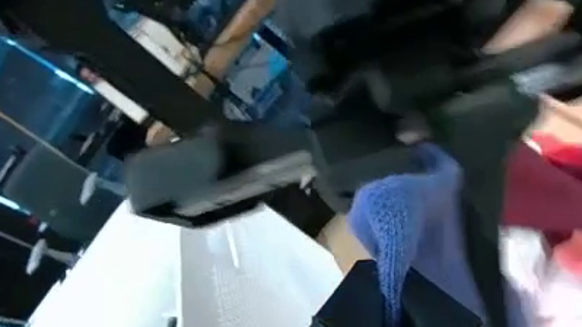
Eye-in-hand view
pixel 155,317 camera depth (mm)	525
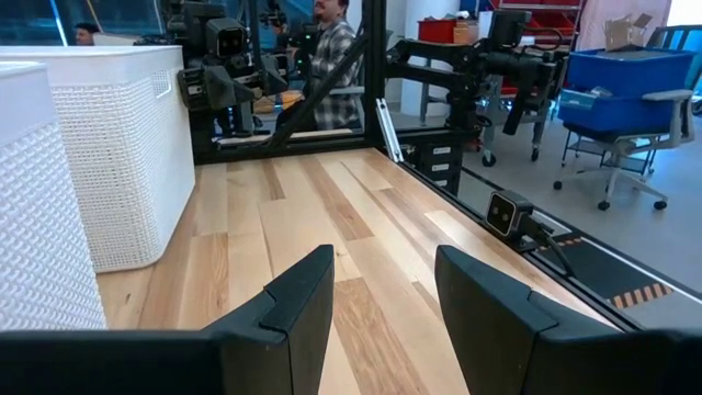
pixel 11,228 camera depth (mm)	161
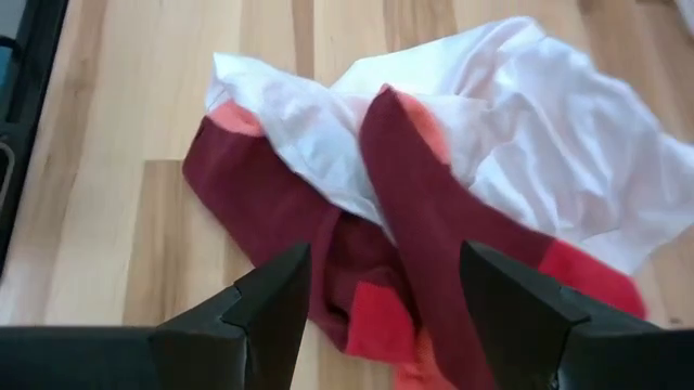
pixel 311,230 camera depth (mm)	154
